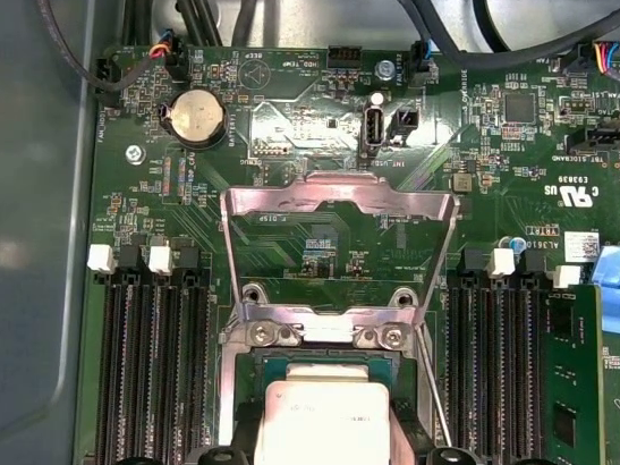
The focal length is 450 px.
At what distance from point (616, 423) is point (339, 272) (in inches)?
4.45

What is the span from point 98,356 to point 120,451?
34mm

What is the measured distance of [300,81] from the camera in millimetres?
173

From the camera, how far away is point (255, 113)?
0.564ft

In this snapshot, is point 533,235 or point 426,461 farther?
point 533,235

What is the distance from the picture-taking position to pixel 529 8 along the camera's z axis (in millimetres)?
192

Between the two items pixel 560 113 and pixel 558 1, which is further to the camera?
pixel 558 1

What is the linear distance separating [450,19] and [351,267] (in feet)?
0.38

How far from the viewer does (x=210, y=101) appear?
6.55 inches

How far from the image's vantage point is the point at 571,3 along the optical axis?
0.19 meters

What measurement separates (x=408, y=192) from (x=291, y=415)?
0.09m

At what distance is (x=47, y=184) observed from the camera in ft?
0.47

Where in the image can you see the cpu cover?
(338, 195)

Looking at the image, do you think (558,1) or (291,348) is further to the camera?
(558,1)

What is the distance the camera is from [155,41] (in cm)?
19.2

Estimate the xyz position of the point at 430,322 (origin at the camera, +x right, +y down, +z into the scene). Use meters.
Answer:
(0.043, 0.033, 0.163)

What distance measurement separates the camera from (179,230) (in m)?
0.17

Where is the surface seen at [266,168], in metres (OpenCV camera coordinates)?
(-0.016, -0.024, 0.170)
